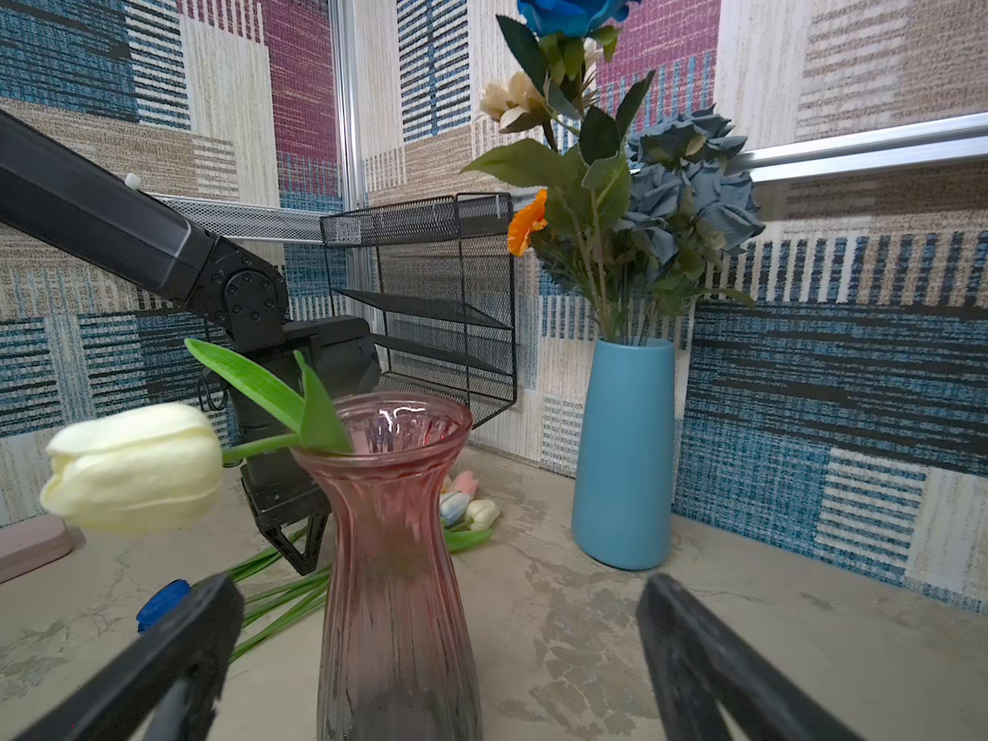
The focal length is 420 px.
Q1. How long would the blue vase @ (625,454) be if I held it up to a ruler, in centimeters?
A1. Roughly 21.1 cm.

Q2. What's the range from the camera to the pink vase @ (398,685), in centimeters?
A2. Roughly 21.5 cm.

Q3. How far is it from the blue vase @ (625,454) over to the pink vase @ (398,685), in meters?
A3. Roughly 0.286 m.

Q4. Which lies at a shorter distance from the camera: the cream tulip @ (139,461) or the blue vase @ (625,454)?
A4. The cream tulip.

